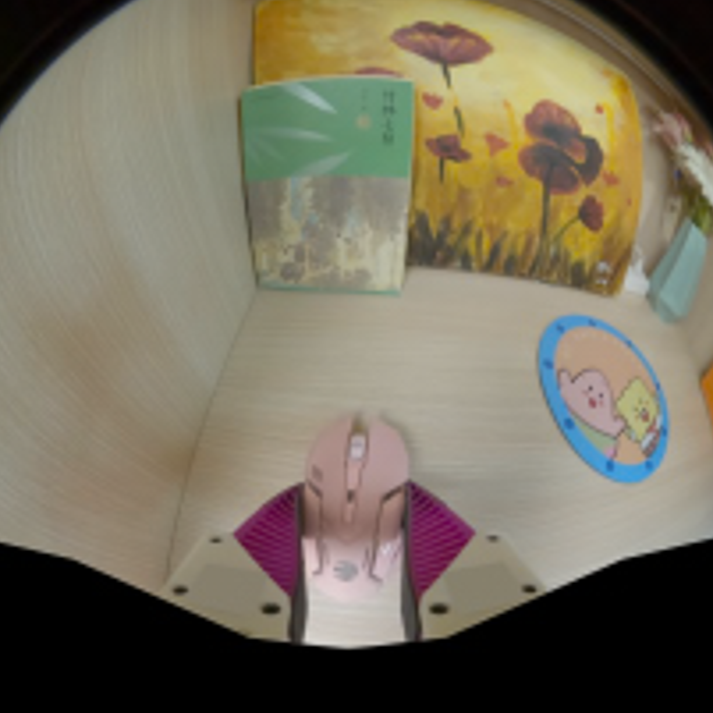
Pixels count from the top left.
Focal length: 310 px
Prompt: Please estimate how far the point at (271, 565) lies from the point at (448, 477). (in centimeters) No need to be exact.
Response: It comes to 16 cm.

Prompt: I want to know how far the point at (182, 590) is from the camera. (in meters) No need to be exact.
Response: Its depth is about 0.06 m.

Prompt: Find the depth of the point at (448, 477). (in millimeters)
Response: About 210 mm.

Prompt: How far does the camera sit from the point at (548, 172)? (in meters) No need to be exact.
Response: It's 0.25 m away.

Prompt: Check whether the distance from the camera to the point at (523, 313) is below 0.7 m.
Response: Yes.

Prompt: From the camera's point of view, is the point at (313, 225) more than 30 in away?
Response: No.

